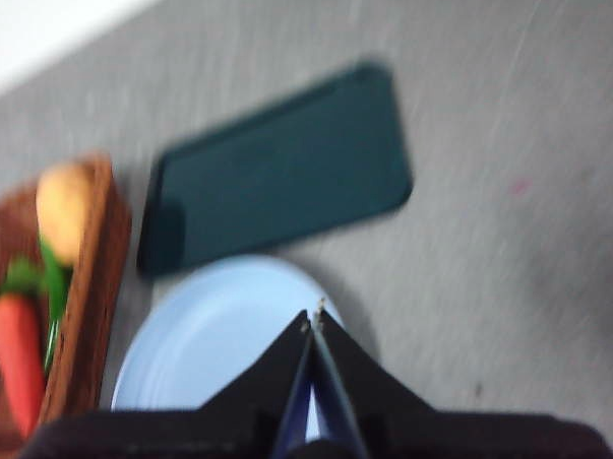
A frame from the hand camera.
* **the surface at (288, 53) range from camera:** 48 cm.
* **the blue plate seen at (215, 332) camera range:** 37 cm.
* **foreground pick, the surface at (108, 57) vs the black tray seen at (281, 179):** The black tray seen at (281, 179).
